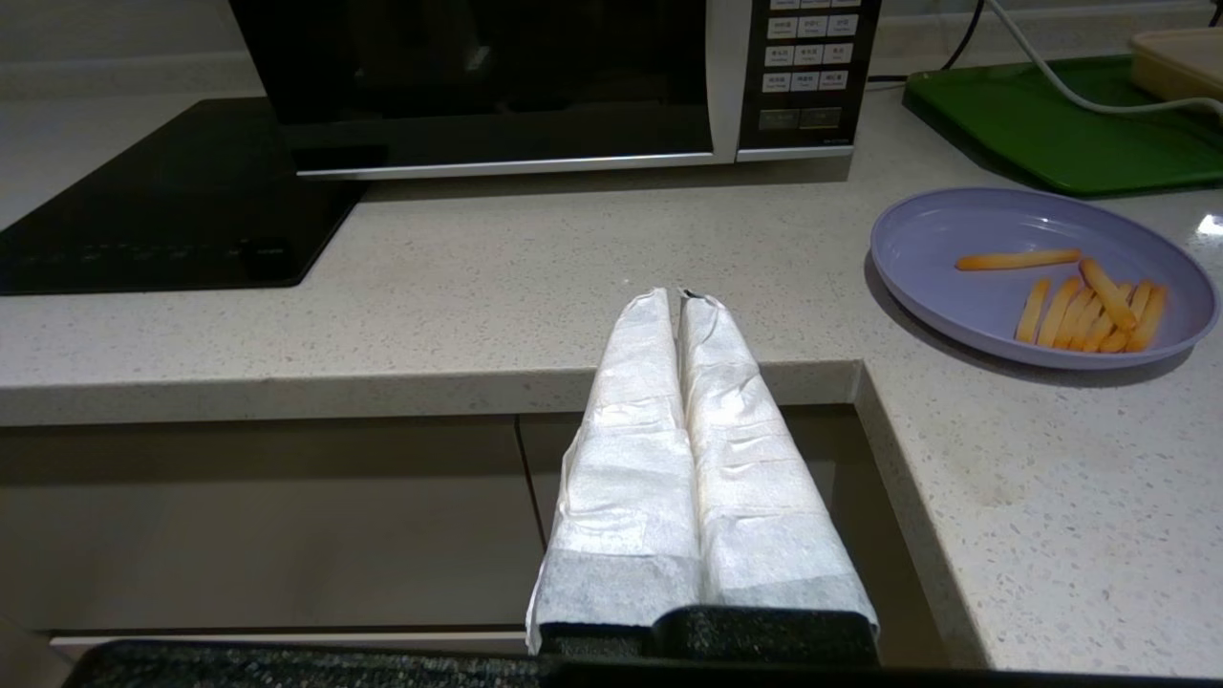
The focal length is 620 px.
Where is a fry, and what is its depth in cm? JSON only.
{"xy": [991, 261], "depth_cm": 43.3}
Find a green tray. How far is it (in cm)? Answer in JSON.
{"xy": [1063, 149], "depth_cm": 56.1}
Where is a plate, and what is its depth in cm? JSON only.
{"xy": [953, 223], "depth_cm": 46.3}
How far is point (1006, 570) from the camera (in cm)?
26.9
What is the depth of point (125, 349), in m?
0.43
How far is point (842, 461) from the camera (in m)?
0.43
